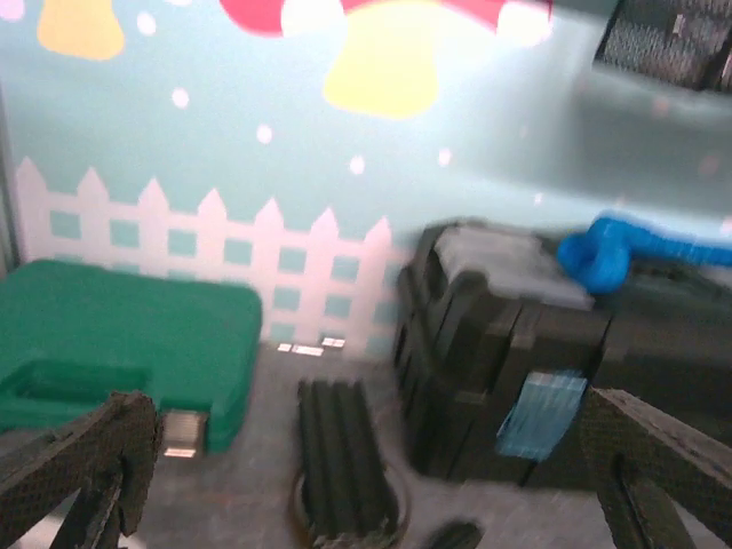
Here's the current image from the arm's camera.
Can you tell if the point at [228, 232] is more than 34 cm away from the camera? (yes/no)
yes
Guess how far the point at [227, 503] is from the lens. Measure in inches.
13.2 in
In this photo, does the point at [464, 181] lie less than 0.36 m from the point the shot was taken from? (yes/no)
no
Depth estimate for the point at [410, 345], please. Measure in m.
0.444 m
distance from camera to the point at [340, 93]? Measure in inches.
17.1 in
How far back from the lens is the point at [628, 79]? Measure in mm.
440 mm
